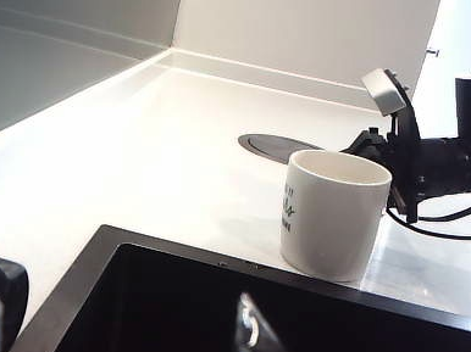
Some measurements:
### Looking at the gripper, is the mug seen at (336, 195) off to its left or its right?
right

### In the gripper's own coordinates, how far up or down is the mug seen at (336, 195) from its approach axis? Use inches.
8.5 down

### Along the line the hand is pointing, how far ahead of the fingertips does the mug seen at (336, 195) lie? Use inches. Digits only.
11.9

